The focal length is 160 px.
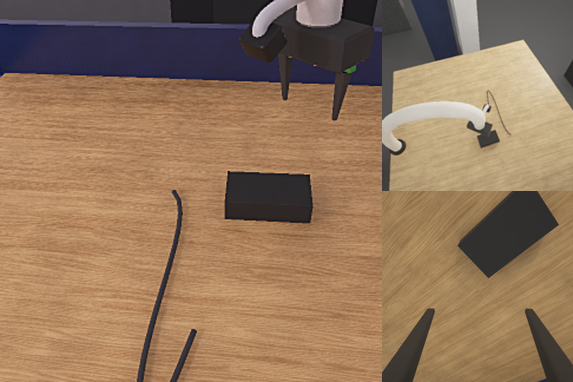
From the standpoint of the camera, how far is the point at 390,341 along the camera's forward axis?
373 millimetres

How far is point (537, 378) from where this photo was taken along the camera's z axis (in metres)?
0.41

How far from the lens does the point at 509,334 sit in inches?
13.51

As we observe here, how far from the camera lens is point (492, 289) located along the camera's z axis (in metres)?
0.29

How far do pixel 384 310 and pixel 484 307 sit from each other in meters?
0.20

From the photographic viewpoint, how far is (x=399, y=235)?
9.97 inches

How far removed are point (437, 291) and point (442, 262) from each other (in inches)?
2.31

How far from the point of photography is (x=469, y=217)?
0.24 m

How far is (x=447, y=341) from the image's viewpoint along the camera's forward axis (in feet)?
1.19

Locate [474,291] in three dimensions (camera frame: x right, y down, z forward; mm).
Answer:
(-6, 10, 296)

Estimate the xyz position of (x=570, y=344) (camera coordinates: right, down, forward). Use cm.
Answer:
(19.4, 12.1, 34.8)

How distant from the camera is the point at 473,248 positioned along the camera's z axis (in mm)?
224

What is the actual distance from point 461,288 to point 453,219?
0.380ft

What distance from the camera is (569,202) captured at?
221mm

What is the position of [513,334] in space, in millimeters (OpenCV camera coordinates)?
(74, 99, 343)

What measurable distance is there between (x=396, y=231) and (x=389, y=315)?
6.92 inches
